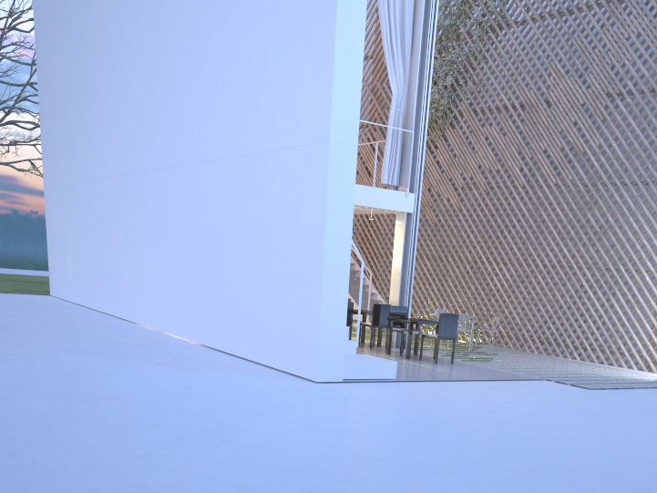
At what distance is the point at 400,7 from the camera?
7.54 m

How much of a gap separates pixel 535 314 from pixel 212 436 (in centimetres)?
593

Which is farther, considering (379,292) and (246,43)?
(379,292)

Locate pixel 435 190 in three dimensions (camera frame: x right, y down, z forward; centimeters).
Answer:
(128, -62, 975)

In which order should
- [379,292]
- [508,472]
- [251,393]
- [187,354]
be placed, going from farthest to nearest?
[379,292] > [187,354] > [251,393] > [508,472]

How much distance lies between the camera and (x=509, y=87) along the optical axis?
904cm

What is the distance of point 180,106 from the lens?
692cm

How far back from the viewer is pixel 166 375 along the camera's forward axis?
15.3ft

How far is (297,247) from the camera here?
16.8ft

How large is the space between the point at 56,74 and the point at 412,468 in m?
8.91

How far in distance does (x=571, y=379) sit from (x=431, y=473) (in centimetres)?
362

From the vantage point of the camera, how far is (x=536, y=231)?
8.43 metres

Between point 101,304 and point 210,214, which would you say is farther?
point 101,304

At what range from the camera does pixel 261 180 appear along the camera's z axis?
559 cm

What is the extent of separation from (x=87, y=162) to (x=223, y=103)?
3.76m

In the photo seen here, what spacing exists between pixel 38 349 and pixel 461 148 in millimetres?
5606

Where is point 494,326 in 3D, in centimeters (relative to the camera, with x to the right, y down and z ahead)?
(188, 85, 874)

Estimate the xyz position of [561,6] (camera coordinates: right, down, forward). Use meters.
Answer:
(2.30, -2.20, 8.53)

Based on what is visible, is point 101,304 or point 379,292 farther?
point 379,292

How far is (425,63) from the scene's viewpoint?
7.52 m

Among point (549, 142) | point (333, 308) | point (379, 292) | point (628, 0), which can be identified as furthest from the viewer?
point (379, 292)

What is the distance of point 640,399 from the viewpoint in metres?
5.16

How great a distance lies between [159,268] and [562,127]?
4.23 m
